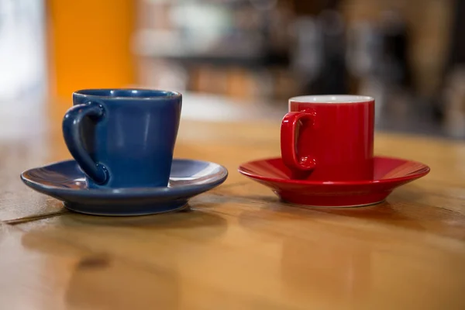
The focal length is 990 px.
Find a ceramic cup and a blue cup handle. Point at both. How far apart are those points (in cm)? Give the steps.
Ceramic cup: at (123, 136), depth: about 58.1 cm
Blue cup handle: at (77, 142), depth: about 56.6 cm
Gap in the image plane: about 2.5 cm
Depth gap = 58.1 - 56.6 = 1.5 cm
Total distance = sqrt(gap in the image plane^2 + depth gap^2) = sqrt(2.5^2 + 1.5^2) = 2.9 cm
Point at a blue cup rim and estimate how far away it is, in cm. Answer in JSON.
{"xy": [143, 92], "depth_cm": 61.6}
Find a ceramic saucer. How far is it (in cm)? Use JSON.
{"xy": [125, 198], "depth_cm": 55.5}
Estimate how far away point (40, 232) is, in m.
0.543
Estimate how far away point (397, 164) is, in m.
0.670
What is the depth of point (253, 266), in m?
0.487
